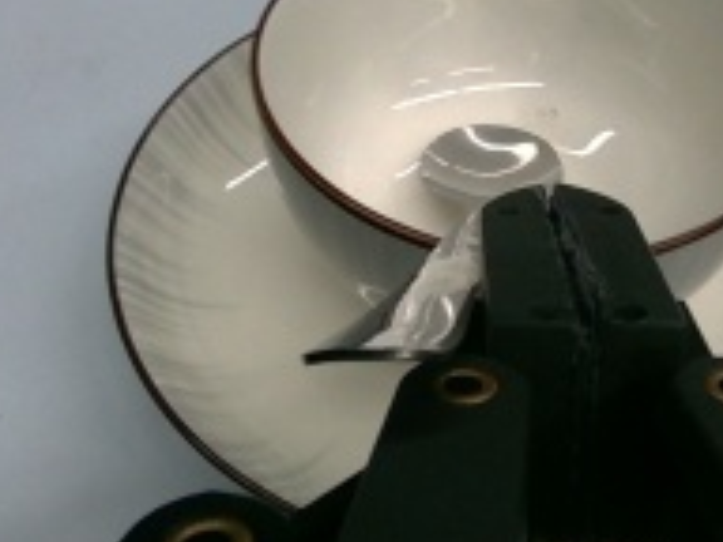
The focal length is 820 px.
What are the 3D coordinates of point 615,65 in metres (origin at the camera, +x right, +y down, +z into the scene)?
(0.066, -0.053, 0.202)

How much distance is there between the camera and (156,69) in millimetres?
276

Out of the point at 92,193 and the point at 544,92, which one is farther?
the point at 92,193

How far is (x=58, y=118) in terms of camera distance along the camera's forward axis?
26.3 cm

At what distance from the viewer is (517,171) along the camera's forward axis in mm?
194

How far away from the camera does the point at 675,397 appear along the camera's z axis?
0.069 meters

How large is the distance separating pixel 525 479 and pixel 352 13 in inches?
5.96

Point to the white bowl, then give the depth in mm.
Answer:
(529, 73), 212 mm

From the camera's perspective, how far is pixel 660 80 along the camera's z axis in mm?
193

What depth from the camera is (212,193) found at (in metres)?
0.217

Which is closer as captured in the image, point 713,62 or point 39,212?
point 713,62

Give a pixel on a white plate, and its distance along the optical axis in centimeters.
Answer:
(190, 299), 19.9 centimeters

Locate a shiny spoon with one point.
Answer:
[465, 235]

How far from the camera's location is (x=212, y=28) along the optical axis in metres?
0.288

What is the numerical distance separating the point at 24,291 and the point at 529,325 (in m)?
0.176

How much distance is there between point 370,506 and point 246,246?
6.31 inches

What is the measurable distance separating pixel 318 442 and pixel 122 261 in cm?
5.9

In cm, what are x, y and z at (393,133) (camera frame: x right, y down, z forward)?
(0.9, -3.5, 20.3)

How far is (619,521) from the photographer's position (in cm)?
8.1

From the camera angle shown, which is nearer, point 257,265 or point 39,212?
point 257,265
